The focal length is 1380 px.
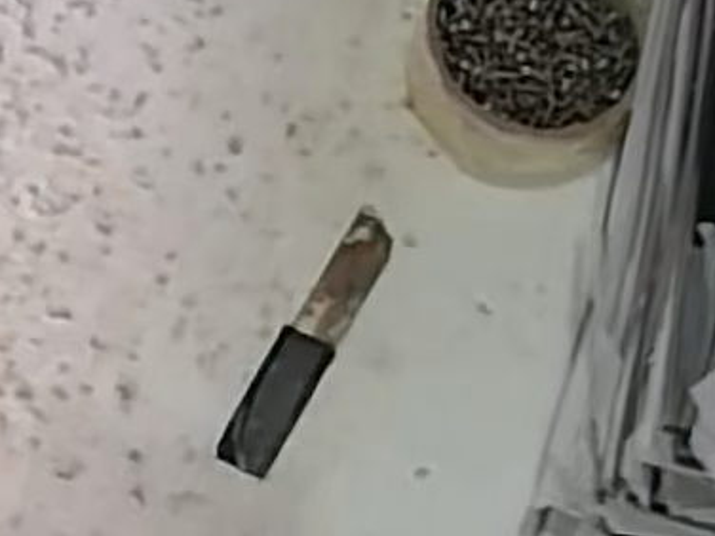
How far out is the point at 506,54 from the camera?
51.8 cm

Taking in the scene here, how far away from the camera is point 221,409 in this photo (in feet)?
1.588

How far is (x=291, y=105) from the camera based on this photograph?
20.63 inches

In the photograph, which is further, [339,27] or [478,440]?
[339,27]

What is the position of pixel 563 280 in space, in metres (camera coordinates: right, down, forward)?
(0.075, 0.004, 0.502)

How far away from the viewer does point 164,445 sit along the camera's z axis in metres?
0.479

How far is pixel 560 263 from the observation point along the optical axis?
0.503 meters

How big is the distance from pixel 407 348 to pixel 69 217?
13.3cm

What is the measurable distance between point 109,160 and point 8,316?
2.71 inches

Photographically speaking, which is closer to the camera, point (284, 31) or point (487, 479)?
point (487, 479)

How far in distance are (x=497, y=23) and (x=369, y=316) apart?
0.123 metres

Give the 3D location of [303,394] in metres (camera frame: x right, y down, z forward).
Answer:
(-0.019, 0.044, 0.486)

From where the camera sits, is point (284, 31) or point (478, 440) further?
point (284, 31)

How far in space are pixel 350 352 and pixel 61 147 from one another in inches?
5.29

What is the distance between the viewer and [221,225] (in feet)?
1.671

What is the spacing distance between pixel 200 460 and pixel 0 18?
0.628 feet

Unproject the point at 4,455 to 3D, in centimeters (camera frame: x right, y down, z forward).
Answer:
(-12.1, 6.4, 47.6)

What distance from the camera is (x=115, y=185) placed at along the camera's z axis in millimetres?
511

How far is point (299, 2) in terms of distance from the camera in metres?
0.535

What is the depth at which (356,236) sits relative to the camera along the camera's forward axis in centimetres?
50.5

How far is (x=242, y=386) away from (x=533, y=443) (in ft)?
0.337
